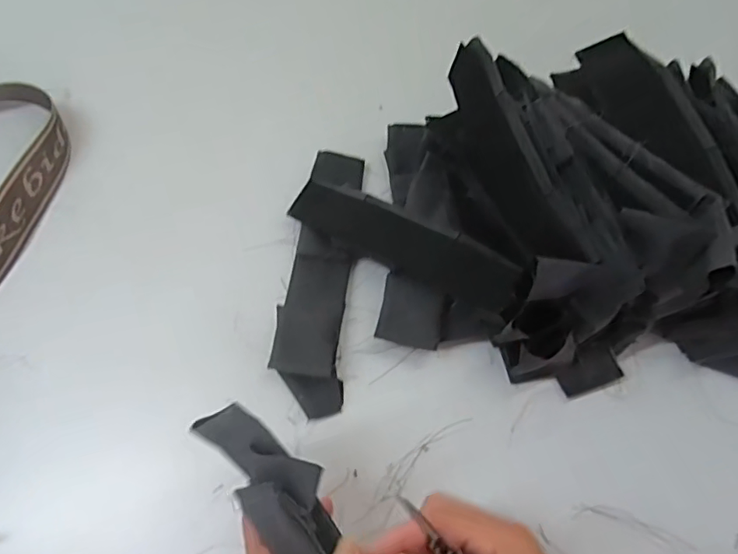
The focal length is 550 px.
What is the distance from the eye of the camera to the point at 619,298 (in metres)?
0.350

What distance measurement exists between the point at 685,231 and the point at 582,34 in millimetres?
661

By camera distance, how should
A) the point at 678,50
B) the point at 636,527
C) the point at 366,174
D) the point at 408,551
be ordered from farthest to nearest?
the point at 678,50, the point at 366,174, the point at 636,527, the point at 408,551

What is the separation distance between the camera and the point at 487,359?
42.0 centimetres

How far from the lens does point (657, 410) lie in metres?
0.414

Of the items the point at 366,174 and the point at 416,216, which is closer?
the point at 416,216

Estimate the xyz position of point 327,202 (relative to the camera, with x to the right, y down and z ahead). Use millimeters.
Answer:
(-35, -61, 449)

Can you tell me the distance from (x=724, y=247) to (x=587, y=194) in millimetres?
81

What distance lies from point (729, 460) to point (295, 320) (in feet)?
1.037

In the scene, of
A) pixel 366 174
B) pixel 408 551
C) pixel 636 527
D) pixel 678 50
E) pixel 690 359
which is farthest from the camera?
pixel 678 50

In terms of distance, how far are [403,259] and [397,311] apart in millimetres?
44

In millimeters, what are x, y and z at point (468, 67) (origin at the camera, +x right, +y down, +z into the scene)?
(73, -155, 413)

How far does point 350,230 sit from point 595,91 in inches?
8.43

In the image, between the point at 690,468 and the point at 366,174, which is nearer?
the point at 690,468

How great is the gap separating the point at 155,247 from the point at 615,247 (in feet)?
1.298

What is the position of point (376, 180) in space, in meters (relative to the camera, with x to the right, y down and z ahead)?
(0.006, -0.085, 0.482)

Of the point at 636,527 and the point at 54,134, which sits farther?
the point at 54,134

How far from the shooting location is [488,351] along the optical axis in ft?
1.374

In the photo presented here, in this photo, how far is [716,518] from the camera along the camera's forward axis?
388mm

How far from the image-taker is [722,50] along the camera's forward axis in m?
0.692

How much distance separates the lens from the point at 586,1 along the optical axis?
853 mm

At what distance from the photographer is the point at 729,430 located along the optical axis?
40.7cm

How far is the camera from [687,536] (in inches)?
15.26
